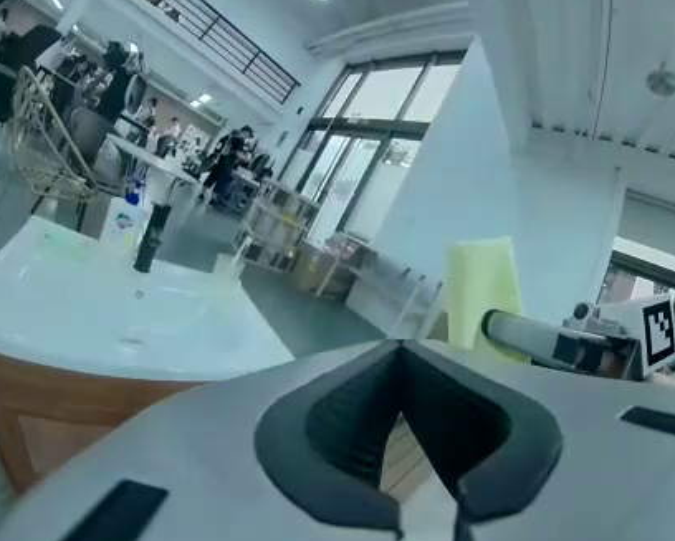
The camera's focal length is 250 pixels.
The depth of the cloth at (483, 292) is 18 cm.
Measured from the camera, the surface at (464, 237) is 228 cm away.
The surface at (368, 136) and the cloth at (483, 292) are 430 cm apart.
From the viewpoint of this photo, the surface at (306, 25) is 418 cm away.
The surface at (543, 57) and the surface at (520, 114) sit about 55 cm from each other.
From the surface at (464, 237) to the surface at (477, 422) it is 255 cm.
